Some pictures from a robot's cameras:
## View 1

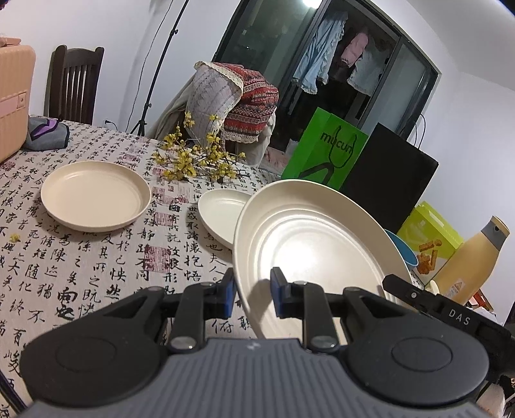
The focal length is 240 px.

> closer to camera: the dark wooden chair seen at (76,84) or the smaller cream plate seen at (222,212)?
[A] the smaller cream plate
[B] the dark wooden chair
A
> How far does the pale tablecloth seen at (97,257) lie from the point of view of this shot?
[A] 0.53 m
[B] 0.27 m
B
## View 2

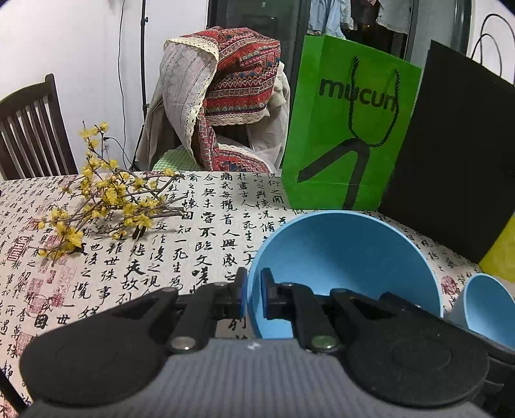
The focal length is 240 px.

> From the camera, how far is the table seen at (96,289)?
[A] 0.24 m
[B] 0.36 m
A
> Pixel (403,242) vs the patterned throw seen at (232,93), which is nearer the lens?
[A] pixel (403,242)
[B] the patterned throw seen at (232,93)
A
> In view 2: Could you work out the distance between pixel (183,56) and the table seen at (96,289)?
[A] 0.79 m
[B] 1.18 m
A
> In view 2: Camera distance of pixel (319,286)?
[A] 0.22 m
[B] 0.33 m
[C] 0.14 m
A
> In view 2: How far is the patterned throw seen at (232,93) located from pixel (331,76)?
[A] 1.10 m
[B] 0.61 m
B
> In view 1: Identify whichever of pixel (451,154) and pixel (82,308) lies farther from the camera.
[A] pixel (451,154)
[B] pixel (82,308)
A
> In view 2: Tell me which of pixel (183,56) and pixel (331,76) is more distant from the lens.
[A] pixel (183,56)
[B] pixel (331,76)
A
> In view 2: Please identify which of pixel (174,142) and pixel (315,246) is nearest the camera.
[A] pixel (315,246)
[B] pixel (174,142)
A
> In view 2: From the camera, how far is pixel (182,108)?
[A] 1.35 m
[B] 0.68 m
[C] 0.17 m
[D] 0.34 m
B
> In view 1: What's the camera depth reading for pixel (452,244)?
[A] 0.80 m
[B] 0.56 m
B
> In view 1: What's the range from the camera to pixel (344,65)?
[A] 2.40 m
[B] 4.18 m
A
